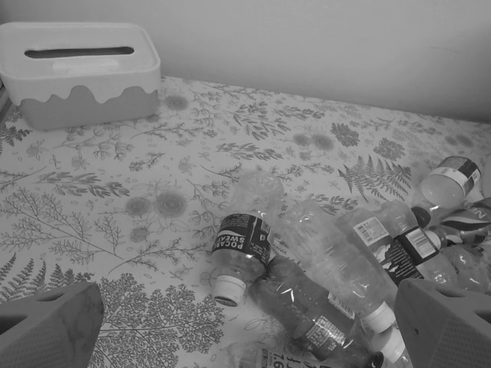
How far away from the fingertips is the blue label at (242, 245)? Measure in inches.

8.6 inches.

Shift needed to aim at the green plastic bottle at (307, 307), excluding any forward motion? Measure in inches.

2.4 inches right; 6.5 inches down.

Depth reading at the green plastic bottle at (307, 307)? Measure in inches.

11.7 inches.

